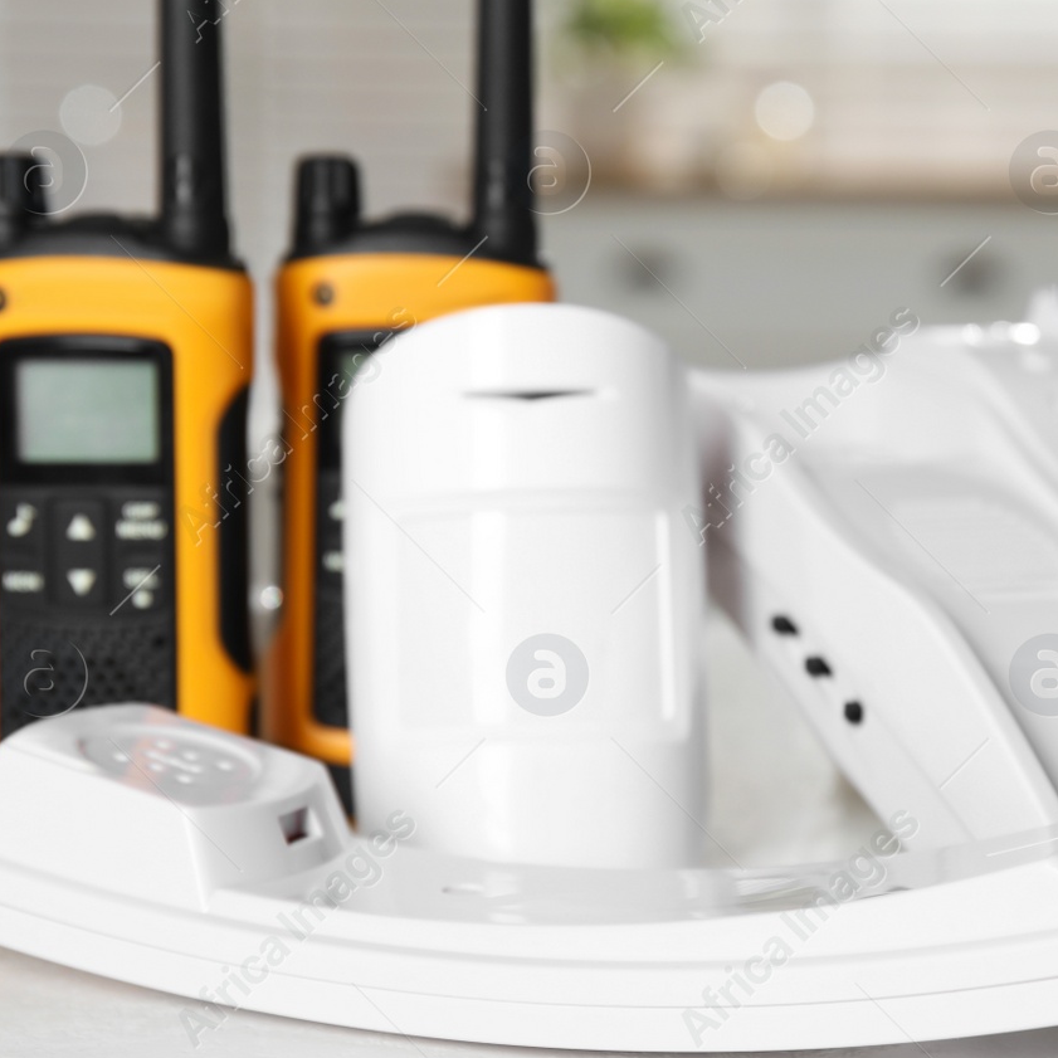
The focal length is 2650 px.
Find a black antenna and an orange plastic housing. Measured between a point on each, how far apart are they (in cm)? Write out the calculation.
Black antenna: pixel (191, 106), depth: about 51.0 cm
Orange plastic housing: pixel (195, 442), depth: about 50.6 cm
Difference across the image: about 6.5 cm
Depth difference = 51.0 - 50.6 = 0.4 cm
Total distance = sqrt(difference across the image^2 + depth difference^2) = sqrt(6.5^2 + 0.4^2) = 6.5 cm
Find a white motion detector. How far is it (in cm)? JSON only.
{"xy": [527, 589], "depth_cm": 47.0}
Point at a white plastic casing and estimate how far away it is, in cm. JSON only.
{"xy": [535, 937], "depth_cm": 41.8}
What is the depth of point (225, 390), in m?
0.508
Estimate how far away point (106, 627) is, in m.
0.505
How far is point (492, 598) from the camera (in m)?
0.470
